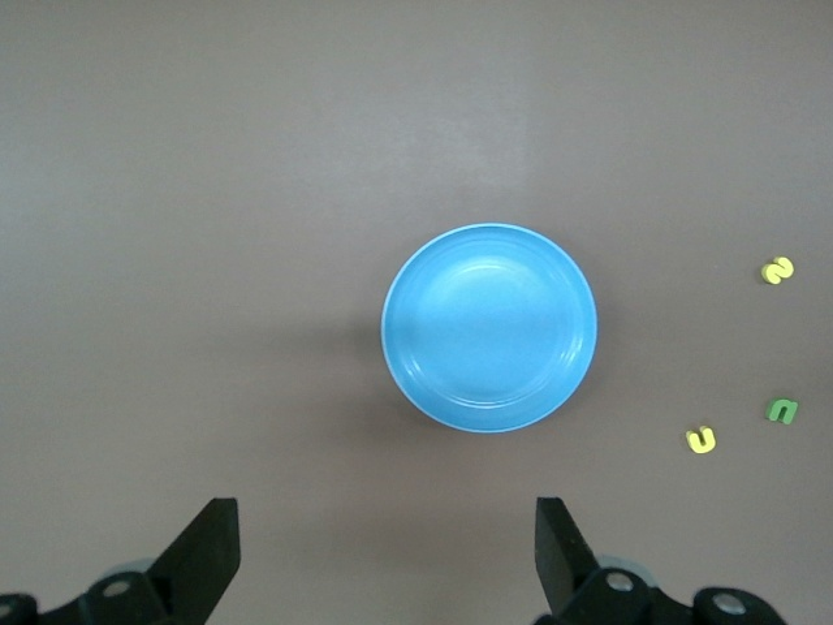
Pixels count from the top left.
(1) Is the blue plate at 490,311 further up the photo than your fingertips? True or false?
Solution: True.
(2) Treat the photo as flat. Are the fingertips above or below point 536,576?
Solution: Above.
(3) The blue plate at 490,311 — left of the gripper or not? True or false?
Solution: False.
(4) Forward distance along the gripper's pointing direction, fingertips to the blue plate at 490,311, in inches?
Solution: 12.6 in.
